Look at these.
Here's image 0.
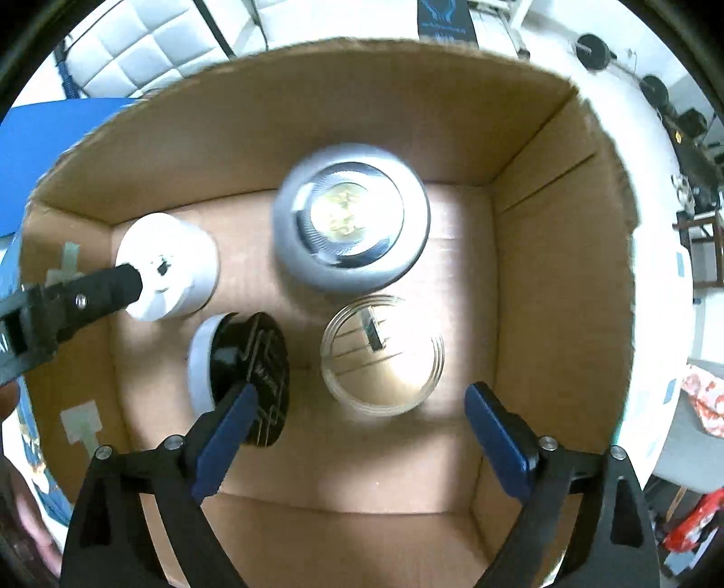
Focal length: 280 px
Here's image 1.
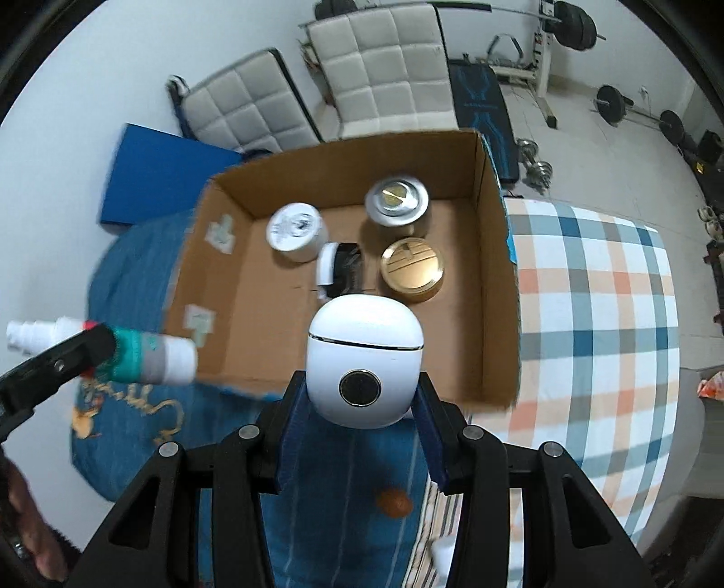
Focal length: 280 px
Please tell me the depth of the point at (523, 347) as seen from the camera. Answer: 24.3 centimeters.
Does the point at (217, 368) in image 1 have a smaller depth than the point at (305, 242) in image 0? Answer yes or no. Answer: No.
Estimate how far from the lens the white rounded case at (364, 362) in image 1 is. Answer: 9.7 centimeters.
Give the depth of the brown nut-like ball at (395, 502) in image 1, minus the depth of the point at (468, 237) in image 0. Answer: 6.3 centimeters.
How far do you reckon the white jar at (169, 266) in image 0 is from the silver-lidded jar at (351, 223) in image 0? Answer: 11.1 centimeters.
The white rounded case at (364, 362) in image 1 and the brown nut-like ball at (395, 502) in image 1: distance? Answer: 21.6 centimeters.
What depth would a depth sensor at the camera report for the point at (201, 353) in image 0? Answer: 11.6 centimeters.
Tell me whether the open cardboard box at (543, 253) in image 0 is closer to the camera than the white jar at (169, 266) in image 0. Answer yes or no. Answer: Yes.
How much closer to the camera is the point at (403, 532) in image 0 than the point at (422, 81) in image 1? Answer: 50.2 centimeters.
